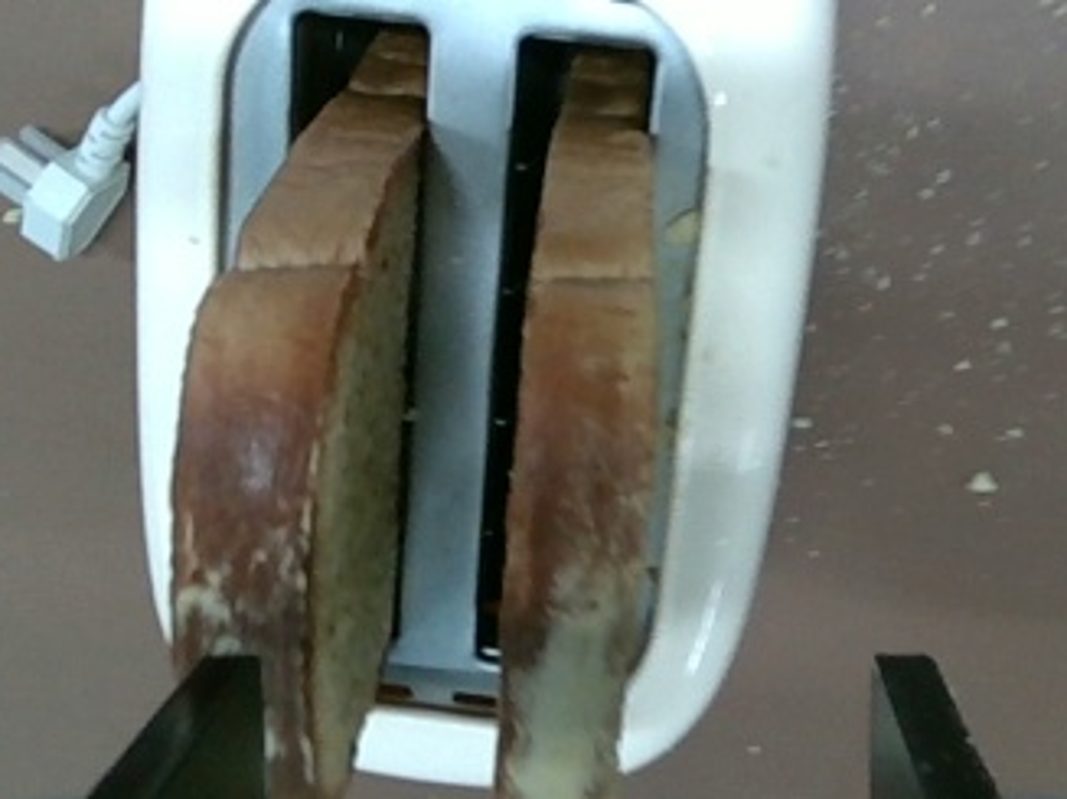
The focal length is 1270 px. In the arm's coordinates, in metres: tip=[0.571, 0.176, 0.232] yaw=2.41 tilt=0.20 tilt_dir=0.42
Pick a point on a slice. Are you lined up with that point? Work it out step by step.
Slice: at (292, 396)
Spot straight below the gripper: (572, 681)
Gap right in the image ≈ -0.038 m
Gap up in the image ≈ 0.037 m
Image right, in the arm's axes = (cos(yaw), sin(yaw)) = (cos(2.41), sin(2.41)) = (-0.744, 0.668)
Image up, in the arm's axes = (-sin(yaw), cos(yaw)) = (-0.668, -0.744)
Move = gap right × image right + gap up × image up = -0.038 × (-0.744, 0.668) + 0.037 × (-0.668, -0.744) = (0.004, -0.053) m
Target = tip + move = (0.571, 0.176) + (0.004, -0.053) = (0.575, 0.123) m
Length of the move = √(0.004² + (-0.053)²) = 0.053 m
Lined up (within 0.02 m)? 0.053 ≥ 0.02, so no
